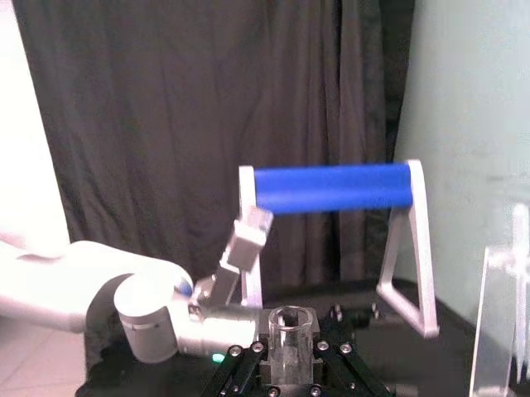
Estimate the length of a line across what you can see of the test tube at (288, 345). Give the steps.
Physical size ≈ 1.9 cm
Edge pixels: (269, 345), (312, 345)
Apparent size = 312 - 269 = 43 px
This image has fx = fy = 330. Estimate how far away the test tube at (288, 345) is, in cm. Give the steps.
Distance from the camera = focal length · physical size / apparent size = 330 · 1.9 / 43 = 14.6 cm
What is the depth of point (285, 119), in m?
1.103
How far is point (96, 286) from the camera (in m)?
0.354
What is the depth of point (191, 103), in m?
1.140
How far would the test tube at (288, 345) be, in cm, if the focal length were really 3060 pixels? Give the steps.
Distance from the camera = focal length · physical size / apparent size = 3060 · 1.9 / 43 = 135.2 cm
